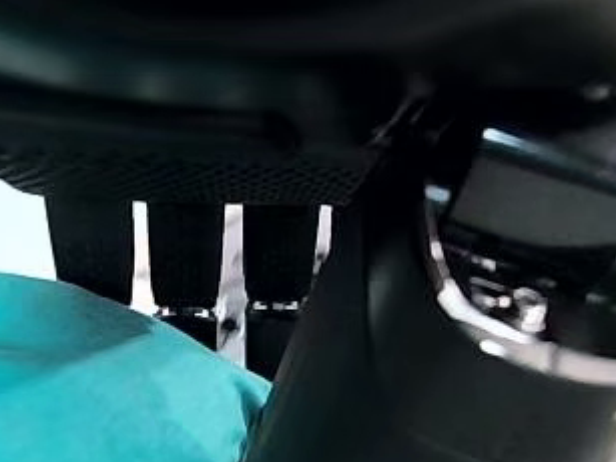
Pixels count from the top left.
In the depth comparison of the surface at (267, 107) and the surface at (85, 244), the closer one is the surface at (267, 107).
Relative to the camera, the surface at (542, 83) sits at a depth of six centimetres.
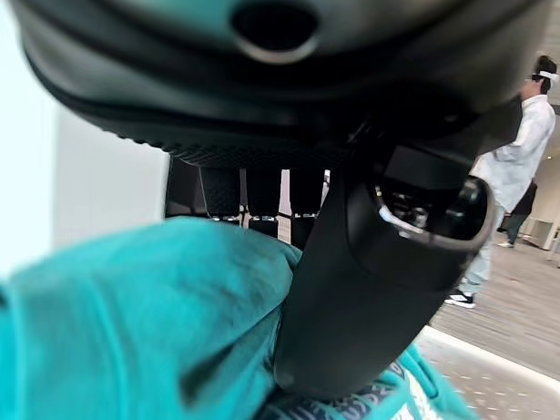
Relative to the camera, the surface at (18, 271) sits at a depth of nine centimetres.
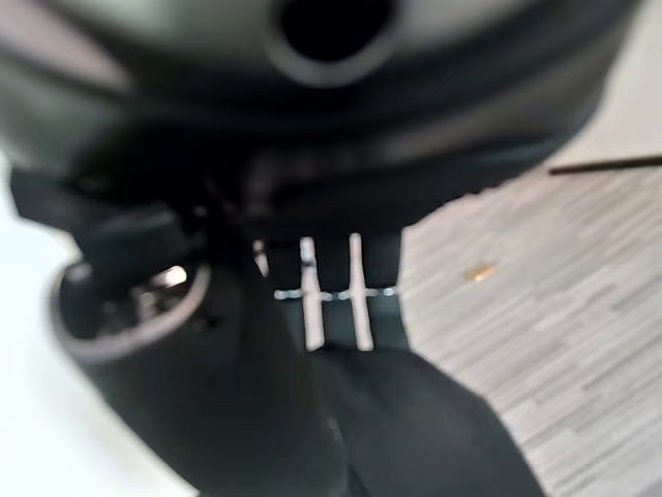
Relative to the camera, the surface at (143, 383) sits at a depth of six centimetres.
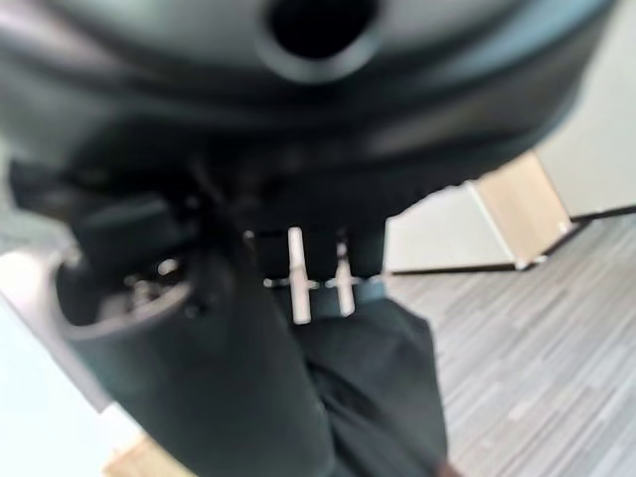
Relative to the camera, the surface at (432, 119) sits at a depth of five centimetres.
